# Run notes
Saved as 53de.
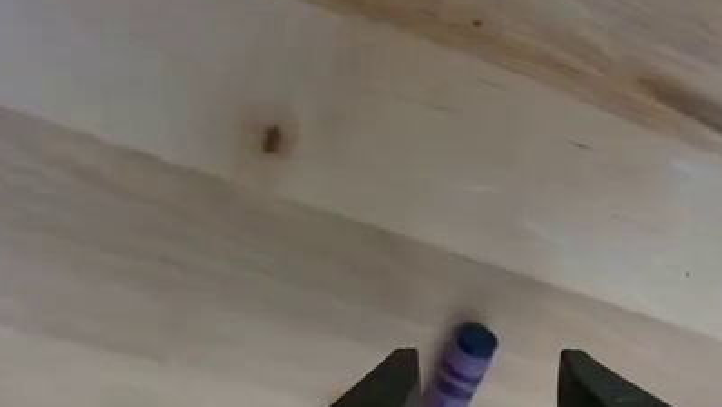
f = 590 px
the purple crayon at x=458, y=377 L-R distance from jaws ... 8 mm to the left
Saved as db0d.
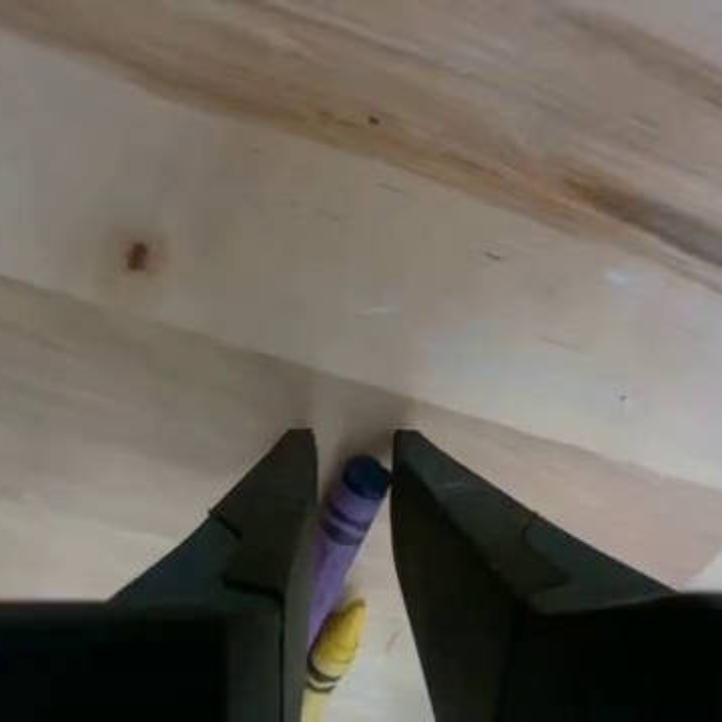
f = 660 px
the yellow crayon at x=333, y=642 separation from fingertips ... 44 mm
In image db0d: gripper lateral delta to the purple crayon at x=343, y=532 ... 4 mm to the left
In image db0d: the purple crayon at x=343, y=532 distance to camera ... 113 mm
